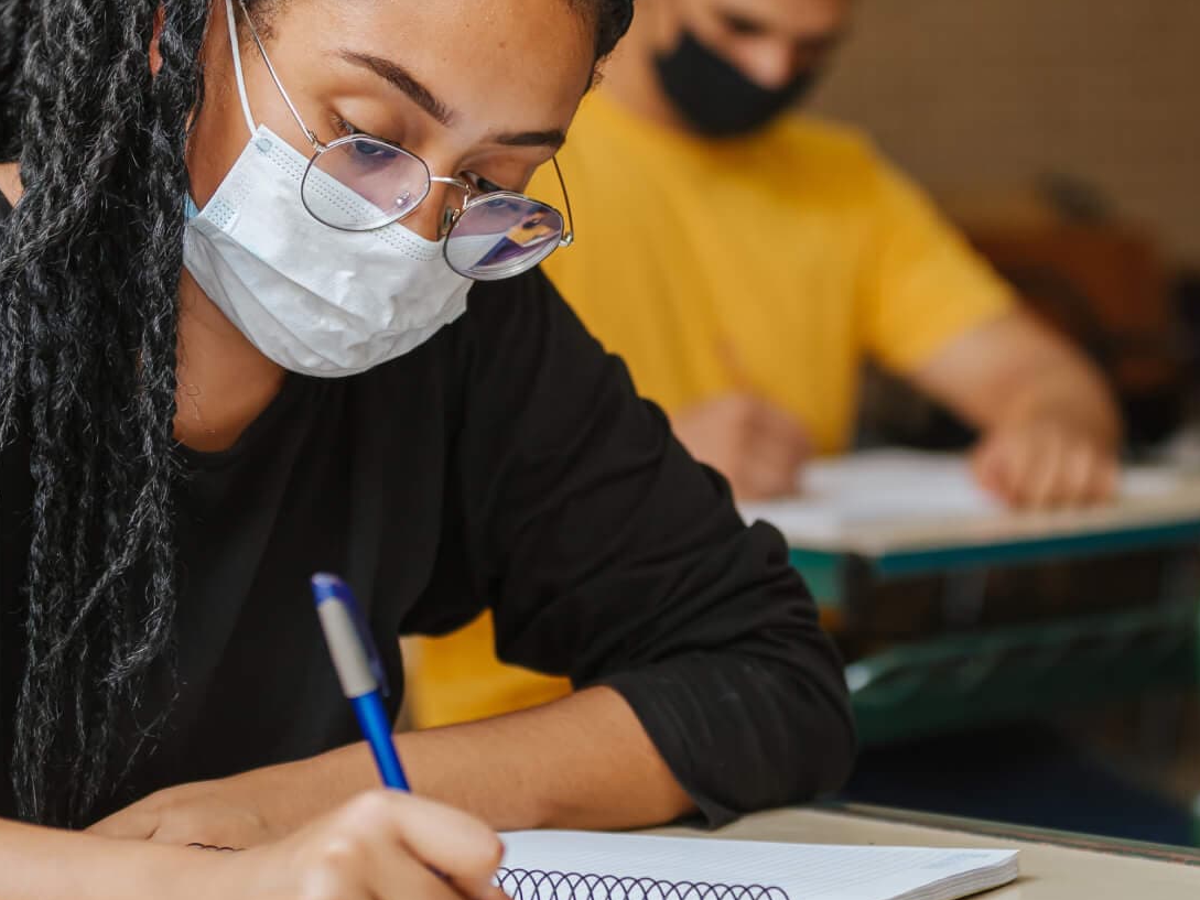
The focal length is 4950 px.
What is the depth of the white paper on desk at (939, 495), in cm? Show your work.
Edge pixels: (769, 523), (1185, 473)
Actual span: about 30.6 cm
Apparent span = sqrt((1185 - 769)^2 + (523 - 473)^2) = 419 px
Depth = focal length * actual span / apparent span = 4950 * 30.6 / 419 = 361.5 cm
